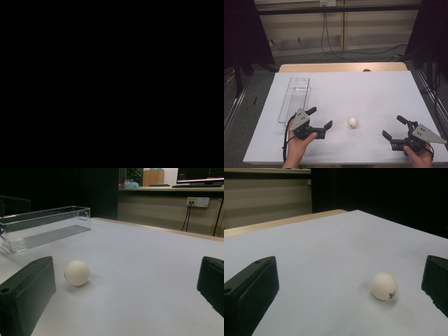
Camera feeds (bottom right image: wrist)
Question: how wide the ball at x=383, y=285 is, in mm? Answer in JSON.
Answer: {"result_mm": 38}

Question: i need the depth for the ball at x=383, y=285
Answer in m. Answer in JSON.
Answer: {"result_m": 0.210}

